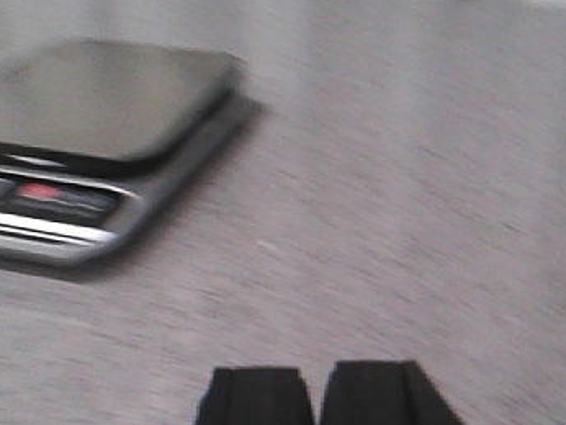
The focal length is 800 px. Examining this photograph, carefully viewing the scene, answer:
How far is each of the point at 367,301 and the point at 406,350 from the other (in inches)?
1.35

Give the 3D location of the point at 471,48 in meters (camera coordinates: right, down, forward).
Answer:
(0.139, -0.121, 0.590)

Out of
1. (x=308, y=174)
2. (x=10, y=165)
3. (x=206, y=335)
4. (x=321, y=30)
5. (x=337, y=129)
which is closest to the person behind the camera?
(x=206, y=335)

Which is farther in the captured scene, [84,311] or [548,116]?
[548,116]

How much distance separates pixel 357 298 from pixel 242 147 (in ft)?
0.49

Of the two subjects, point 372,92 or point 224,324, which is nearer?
point 224,324

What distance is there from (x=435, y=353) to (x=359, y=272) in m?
0.06

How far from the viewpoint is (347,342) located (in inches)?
12.82

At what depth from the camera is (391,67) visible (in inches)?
22.14

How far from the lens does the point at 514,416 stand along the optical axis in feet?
0.95

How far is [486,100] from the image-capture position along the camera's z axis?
51.3 cm

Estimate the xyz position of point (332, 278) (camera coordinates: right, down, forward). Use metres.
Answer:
(0.022, 0.030, 0.361)

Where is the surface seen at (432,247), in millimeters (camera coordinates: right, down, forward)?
(71, 17, 379)

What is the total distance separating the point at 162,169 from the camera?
406 mm

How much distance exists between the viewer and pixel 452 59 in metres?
0.57

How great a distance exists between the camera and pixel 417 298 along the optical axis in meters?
0.35

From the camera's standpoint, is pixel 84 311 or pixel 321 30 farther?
pixel 321 30

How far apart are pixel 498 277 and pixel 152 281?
154 millimetres

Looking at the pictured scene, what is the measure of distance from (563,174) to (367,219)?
118mm

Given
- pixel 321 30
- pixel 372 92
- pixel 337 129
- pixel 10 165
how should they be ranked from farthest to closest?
pixel 321 30, pixel 372 92, pixel 337 129, pixel 10 165

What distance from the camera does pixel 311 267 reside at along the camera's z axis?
1.209 ft

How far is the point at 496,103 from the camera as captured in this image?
1.667 feet

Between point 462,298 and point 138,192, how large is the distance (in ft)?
0.52
